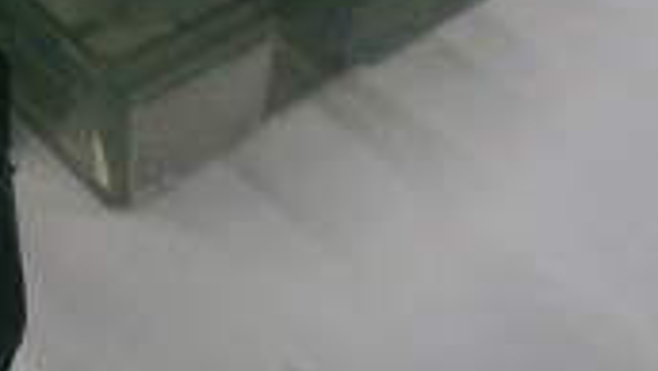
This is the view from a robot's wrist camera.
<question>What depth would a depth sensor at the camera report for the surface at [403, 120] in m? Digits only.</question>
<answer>0.192</answer>
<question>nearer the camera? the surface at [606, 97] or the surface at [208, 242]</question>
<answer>surface at [208, 242]</answer>
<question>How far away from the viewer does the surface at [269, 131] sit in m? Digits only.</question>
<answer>0.182</answer>
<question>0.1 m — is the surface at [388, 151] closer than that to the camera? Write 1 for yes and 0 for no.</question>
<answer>0</answer>
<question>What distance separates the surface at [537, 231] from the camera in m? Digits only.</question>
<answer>0.178</answer>
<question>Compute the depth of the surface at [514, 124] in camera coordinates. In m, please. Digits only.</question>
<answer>0.197</answer>
